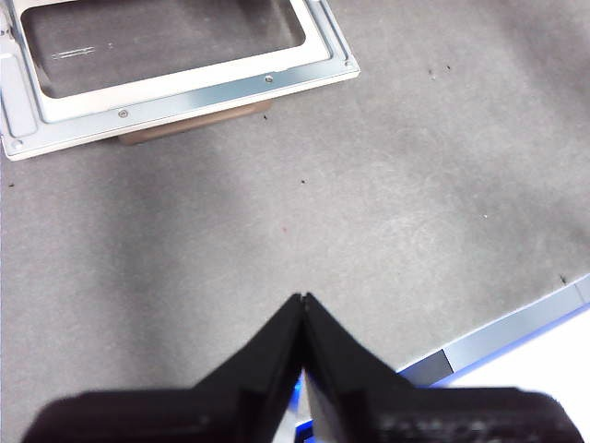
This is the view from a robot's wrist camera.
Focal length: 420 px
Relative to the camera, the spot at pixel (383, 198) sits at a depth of 15.6in.
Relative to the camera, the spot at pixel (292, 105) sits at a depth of 16.0in.
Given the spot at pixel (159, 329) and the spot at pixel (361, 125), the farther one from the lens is the spot at pixel (361, 125).
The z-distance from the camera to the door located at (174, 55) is 15.5in.
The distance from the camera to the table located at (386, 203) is 15.6in.
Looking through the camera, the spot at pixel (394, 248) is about 15.1in away.
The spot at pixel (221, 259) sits 13.8in from the camera.
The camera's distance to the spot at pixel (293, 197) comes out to 14.9in.
